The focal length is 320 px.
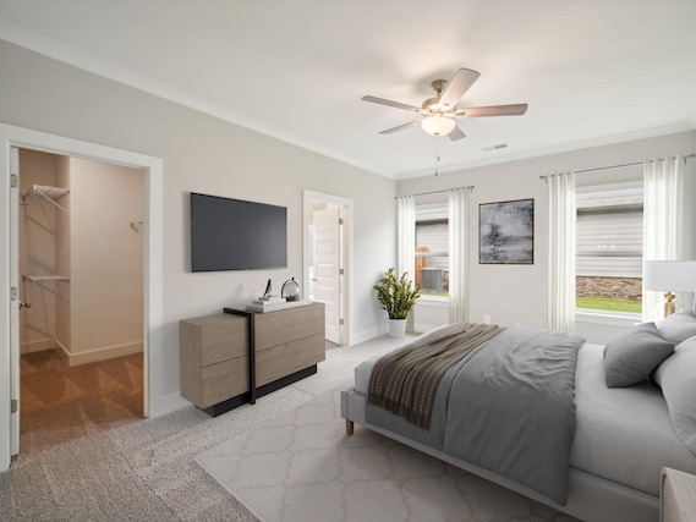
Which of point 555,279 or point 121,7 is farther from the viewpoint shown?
point 555,279

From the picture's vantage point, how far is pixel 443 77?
252 cm

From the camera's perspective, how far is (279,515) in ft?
5.64

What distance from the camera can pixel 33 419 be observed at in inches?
107

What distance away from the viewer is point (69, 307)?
13.3 ft

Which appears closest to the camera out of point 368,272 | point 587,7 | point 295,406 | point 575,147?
point 587,7

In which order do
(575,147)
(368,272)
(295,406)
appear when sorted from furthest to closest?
(368,272) > (575,147) > (295,406)

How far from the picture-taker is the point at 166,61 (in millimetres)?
2453

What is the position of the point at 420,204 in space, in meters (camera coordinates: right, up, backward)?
(1.27, 0.98, -5.57)

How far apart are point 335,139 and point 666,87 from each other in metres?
3.16

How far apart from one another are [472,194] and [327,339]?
3.20 meters

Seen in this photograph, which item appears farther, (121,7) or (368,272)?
(368,272)

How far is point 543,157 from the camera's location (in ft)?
14.0

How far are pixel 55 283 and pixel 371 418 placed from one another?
468 centimetres

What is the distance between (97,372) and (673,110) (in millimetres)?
6678

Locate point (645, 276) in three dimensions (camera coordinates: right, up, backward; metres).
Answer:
(3.02, -0.16, -3.12)

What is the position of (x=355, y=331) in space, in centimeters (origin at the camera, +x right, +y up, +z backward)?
(13, -109, -493)

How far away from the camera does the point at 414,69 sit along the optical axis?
2.41m

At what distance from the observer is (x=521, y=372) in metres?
1.93

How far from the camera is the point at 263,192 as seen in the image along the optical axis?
11.9 feet

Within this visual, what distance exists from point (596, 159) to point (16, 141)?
554 centimetres

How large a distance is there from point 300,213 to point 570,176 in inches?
138

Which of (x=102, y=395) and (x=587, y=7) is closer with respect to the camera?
(x=587, y=7)
